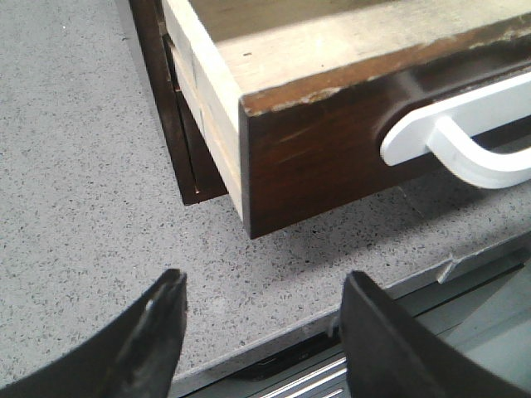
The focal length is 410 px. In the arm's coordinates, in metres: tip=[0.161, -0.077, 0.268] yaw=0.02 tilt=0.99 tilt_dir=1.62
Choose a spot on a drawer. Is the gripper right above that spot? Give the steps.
Drawer: at (295, 86)
Where the gripper would land: (266, 397)
Error right in the picture ~ 0.008 m
Error up in the picture ~ 0.056 m
Picture right, in the arm's axes = (cos(yaw), sin(yaw)) = (cos(0.02), sin(0.02)) = (1.000, 0.020)
Picture up, in the arm's axes = (-sin(yaw), cos(yaw)) = (-0.020, 1.000)
Move = error right * picture right + error up * picture up = 0.008 * (1.000, 0.020) + 0.056 * (-0.020, 1.000) = (0.007, 0.056) m
Target = tip + move = (0.161, -0.077) + (0.007, 0.056) = (0.168, -0.021) m
Length of the move = sqrt(0.007**2 + 0.056**2) = 0.056 m
Lined up (within 0.02 m)? 0.056 >= 0.02, so no
